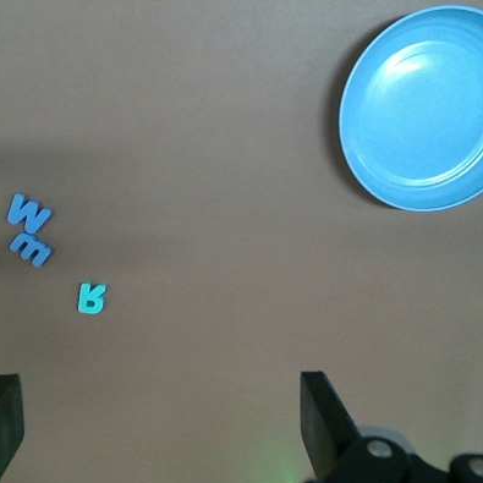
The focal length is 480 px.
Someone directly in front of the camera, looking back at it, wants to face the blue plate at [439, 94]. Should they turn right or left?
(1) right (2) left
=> 2
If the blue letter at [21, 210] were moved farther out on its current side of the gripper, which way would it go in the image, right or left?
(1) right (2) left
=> 2
